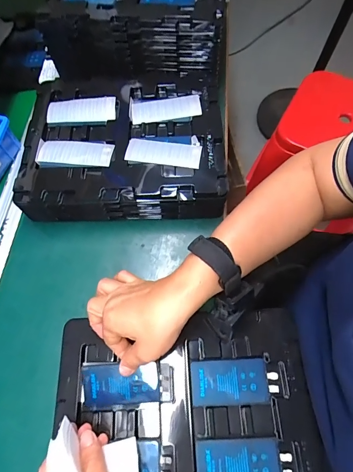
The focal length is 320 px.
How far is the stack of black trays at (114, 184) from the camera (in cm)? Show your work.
Endpoints: (22, 153), (225, 151)
Physical size ≈ 30.3 cm
Size in pixels = √((225 − 22)² + (153 − 151)²) = 203 px
Distance = focal length × physical size ÷ size in pixels = 320 × 30.3 ÷ 203 = 47.8 cm
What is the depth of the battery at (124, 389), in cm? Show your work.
Endpoints: (82, 388), (158, 380)
Physical size ≈ 8.4 cm
Size in pixels = √((158 − 82)² + (388 − 380)²) = 76 px
Distance = focal length × physical size ÷ size in pixels = 320 × 8.4 ÷ 76 = 35.4 cm
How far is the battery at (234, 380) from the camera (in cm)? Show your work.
Endpoints: (190, 385), (267, 382)
Physical size ≈ 8.5 cm
Size in pixels = √((267 − 190)² + (385 − 382)²) = 77 px
Distance = focal length × physical size ÷ size in pixels = 320 × 8.5 ÷ 77 = 35.3 cm
